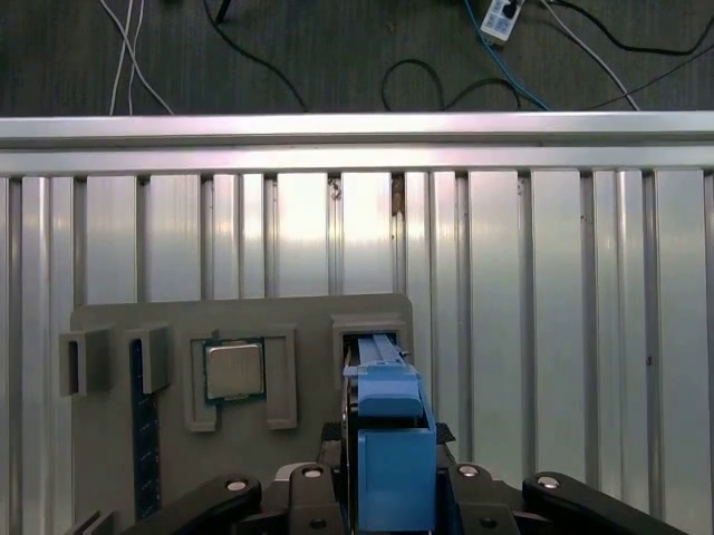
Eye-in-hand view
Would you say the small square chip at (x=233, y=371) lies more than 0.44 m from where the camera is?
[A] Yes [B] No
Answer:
B
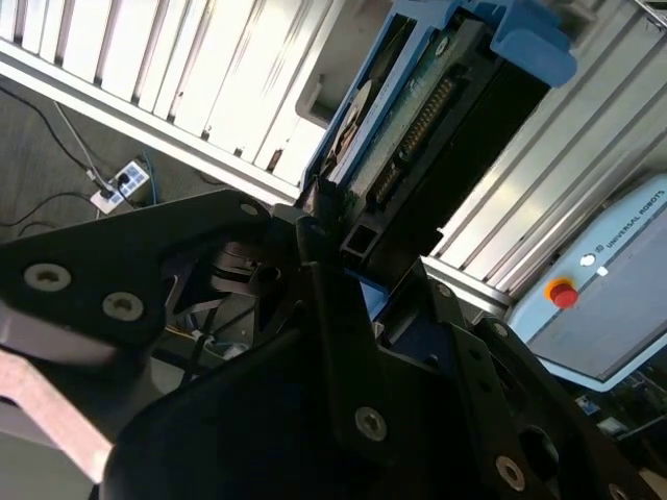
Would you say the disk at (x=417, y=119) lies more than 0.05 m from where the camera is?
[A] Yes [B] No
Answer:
A
